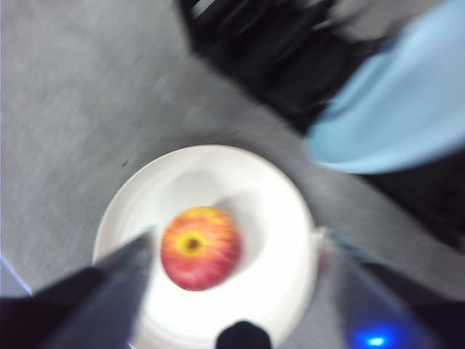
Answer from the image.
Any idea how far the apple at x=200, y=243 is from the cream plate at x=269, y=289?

About 9.1 centimetres.

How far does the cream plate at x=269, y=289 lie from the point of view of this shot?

About 30.6 centimetres.

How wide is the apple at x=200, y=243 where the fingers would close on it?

About 6.5 centimetres.

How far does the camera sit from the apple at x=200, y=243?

About 25.9 centimetres.

